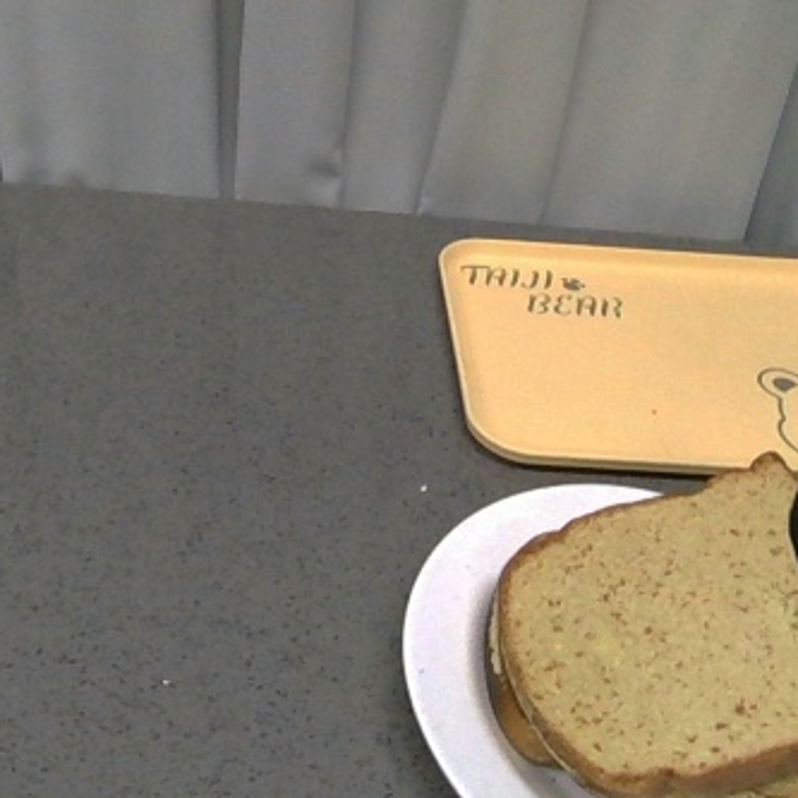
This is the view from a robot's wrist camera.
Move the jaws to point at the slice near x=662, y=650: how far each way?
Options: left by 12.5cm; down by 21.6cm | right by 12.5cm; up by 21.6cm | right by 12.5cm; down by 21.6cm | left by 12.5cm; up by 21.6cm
right by 12.5cm; down by 21.6cm
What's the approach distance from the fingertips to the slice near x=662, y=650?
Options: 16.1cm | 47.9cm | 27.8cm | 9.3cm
16.1cm
